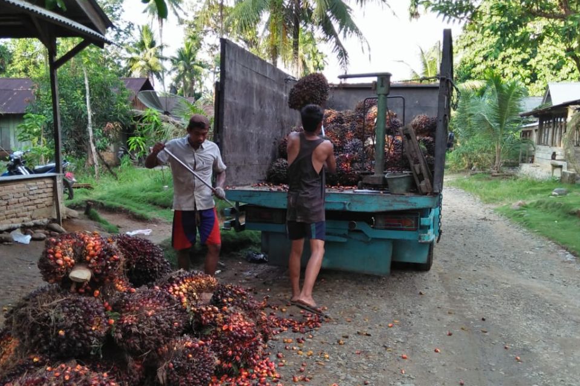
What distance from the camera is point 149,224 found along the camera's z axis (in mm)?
10021

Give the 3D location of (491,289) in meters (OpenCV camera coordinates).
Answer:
(2.38, 1.14, 6.14)

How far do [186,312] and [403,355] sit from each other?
5.77ft

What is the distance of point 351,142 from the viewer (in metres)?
7.09

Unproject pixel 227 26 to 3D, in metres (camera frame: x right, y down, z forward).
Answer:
(-2.24, -5.90, 18.37)

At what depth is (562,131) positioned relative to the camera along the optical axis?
2368 cm

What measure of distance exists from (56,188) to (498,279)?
6814 mm

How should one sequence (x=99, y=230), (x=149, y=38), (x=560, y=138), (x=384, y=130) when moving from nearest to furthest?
(x=384, y=130) → (x=99, y=230) → (x=560, y=138) → (x=149, y=38)

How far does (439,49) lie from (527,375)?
30.5m

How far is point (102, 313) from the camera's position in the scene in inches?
117

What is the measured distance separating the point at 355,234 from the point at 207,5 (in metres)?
13.8

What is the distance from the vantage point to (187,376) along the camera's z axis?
3.12m

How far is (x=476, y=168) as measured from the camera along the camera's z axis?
27.8 m

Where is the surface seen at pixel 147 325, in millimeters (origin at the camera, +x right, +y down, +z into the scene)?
(-863, 804, 3050)

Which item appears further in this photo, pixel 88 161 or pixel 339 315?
pixel 88 161

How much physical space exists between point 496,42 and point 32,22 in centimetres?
1020

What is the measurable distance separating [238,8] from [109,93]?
5175mm

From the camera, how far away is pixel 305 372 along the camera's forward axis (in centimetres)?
369

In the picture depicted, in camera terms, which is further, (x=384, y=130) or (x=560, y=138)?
(x=560, y=138)

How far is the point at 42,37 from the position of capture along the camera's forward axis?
788 cm

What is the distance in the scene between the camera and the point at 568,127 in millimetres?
14303

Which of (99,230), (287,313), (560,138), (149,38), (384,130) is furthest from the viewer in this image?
(149,38)

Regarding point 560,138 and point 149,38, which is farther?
point 149,38
